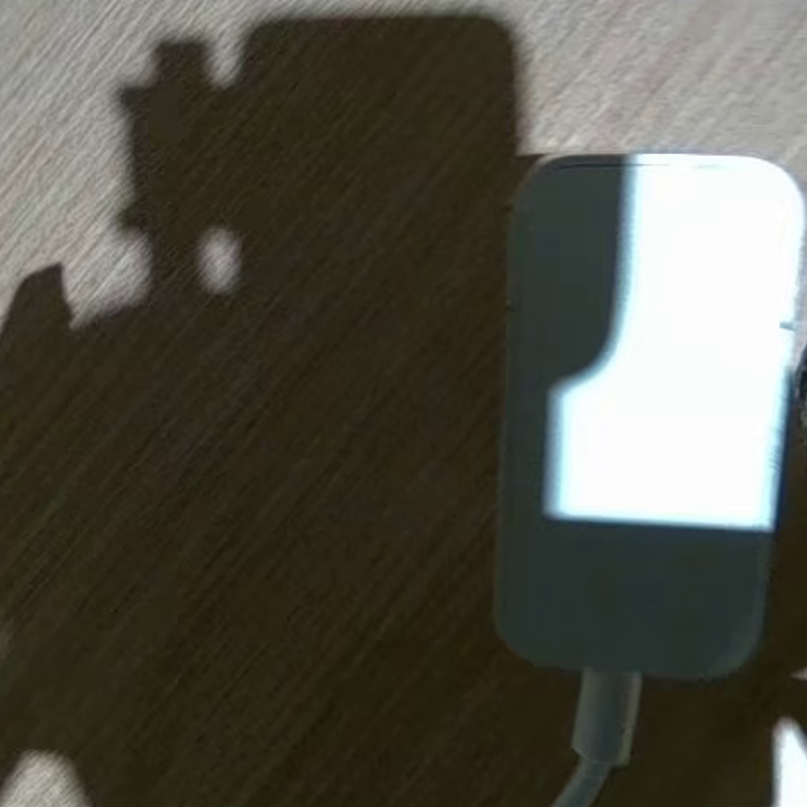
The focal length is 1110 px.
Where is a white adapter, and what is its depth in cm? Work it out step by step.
Position in the image: (655, 236)
Edges: (616, 671), (664, 154)
Size in pixels = sqrt((664 - 616)^2 + (671 - 154)^2) = 519 px
Actual size ≈ 5.4 cm
Depth = focal length * actual size / size in pixels = 1110 * 5.4 / 519 = 11.5 cm
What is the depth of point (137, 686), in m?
0.170
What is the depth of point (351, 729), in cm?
16.3
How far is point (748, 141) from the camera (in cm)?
16.5
